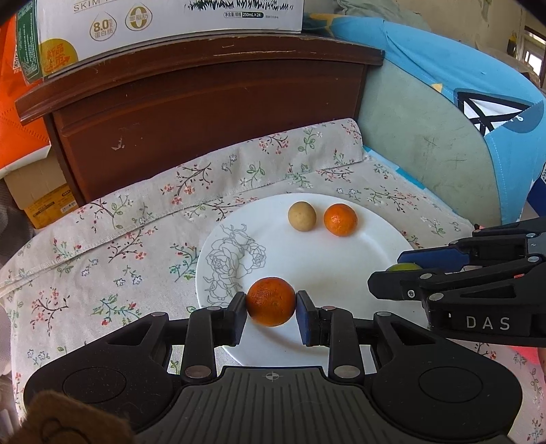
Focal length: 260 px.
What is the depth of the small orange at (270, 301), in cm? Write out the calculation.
Physical size ≈ 2.8 cm
Endpoints: (268, 277), (273, 326)
Size in pixels = sqrt((273 - 268)^2 + (326 - 277)^2) = 49 px
Distance from the camera = focal length * physical size / size in pixels = 260 * 2.8 / 49 = 14.9 cm
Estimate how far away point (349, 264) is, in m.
0.224
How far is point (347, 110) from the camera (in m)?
0.373
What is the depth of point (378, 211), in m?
0.290
